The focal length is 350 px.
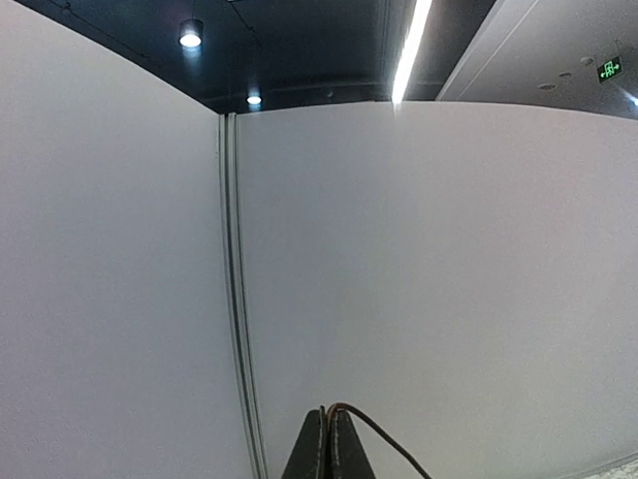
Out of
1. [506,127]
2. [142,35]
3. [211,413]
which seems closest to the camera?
[211,413]

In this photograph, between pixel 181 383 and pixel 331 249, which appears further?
pixel 331 249

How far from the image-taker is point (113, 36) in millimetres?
2371

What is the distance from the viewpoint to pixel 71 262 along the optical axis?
296 millimetres

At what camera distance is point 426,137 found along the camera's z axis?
0.620 metres

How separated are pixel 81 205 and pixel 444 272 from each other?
60.2cm

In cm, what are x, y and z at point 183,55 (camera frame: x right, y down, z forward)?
(-129.3, -174.8, 282.8)

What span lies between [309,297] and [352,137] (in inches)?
12.51

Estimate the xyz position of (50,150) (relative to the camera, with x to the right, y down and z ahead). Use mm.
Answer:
(-266, -89, 266)

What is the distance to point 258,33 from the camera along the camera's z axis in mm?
2595

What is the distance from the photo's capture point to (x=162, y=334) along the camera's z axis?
443 mm

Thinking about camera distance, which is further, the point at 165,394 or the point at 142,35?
the point at 142,35

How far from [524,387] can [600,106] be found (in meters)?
2.689

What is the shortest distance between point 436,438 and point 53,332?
2.464ft

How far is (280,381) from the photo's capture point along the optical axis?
0.697 metres

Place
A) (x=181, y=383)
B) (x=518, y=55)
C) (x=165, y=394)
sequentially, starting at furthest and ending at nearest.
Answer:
1. (x=518, y=55)
2. (x=181, y=383)
3. (x=165, y=394)

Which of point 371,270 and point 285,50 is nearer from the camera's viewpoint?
point 371,270

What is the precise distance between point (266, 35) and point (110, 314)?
294.2 centimetres

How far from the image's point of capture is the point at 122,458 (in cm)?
31.2

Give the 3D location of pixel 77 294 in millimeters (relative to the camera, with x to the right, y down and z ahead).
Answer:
(-252, 57, 301)

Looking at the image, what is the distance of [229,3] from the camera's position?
85.90 inches

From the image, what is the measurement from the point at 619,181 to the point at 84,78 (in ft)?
3.209

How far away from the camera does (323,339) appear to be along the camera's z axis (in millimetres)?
678
